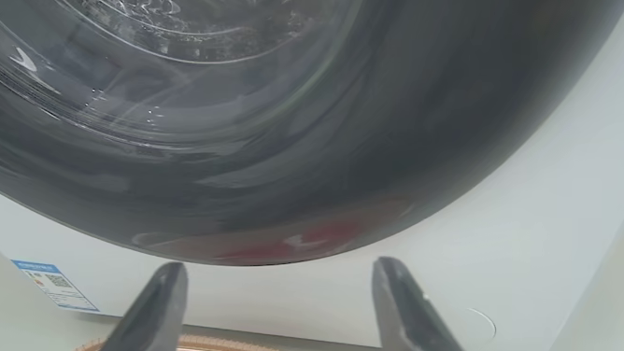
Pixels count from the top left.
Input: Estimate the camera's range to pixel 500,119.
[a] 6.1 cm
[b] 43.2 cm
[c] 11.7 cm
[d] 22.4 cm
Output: d
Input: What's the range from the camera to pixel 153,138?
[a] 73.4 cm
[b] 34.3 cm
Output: b
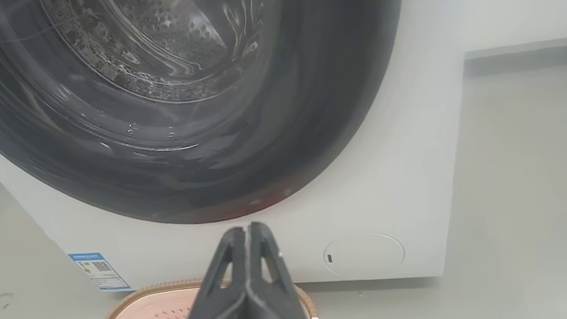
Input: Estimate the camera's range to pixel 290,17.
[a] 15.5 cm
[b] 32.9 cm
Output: b
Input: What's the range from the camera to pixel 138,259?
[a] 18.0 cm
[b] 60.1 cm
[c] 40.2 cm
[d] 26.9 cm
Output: b
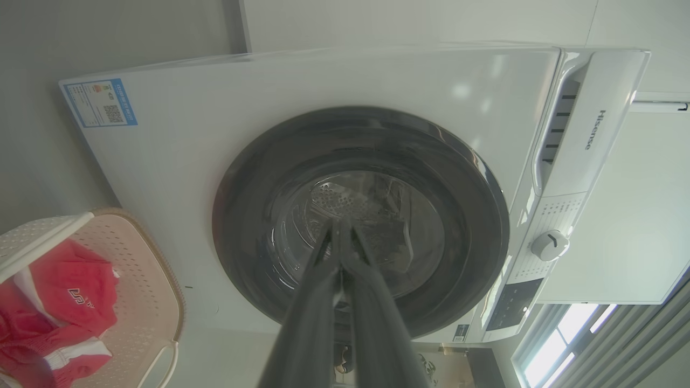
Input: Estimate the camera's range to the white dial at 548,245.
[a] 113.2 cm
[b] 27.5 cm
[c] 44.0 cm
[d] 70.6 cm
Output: c
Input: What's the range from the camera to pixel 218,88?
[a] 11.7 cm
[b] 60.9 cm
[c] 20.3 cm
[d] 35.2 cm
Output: d
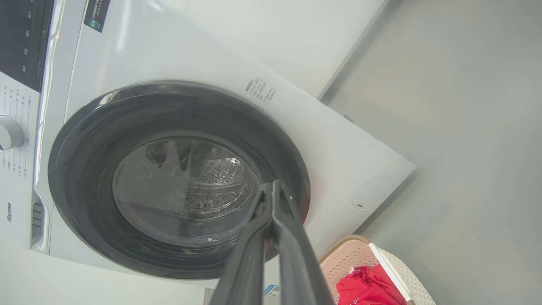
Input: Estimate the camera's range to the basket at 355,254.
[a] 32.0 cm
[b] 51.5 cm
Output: b
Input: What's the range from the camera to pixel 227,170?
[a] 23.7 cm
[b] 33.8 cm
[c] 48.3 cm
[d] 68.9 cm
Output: c
